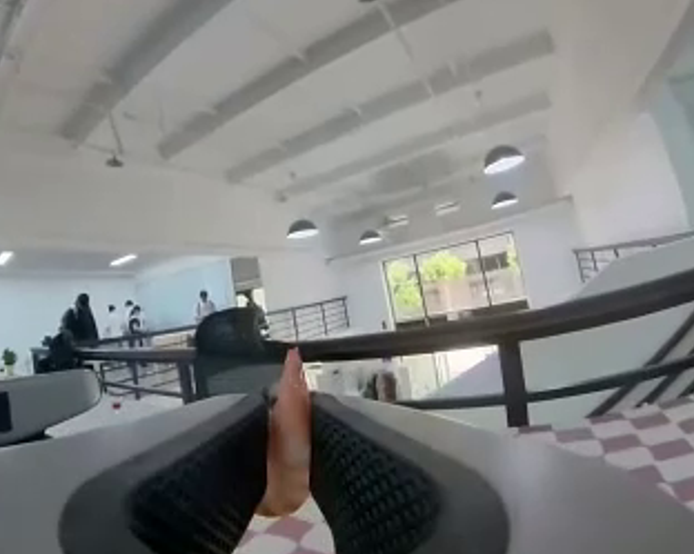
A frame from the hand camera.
From this vantage point, how far off is the point at (225, 3)? Answer in a sentence. The distance from the camera to the point at (225, 3) comes out to 1.93 metres.
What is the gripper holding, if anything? A slender, pinkish-orange object
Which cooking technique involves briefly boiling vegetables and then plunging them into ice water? Blanching
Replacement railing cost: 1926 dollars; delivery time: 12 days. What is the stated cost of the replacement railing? The replacement railing costs 1926 dollars.
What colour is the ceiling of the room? White
The point at (201, 10) and the spot located at (281, 448): which is further from the camera? Use a full sentence. Of the pair the point at (201, 10) and the spot located at (281, 448), the one farther out is the point at (201, 10).
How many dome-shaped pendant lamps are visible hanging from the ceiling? Four
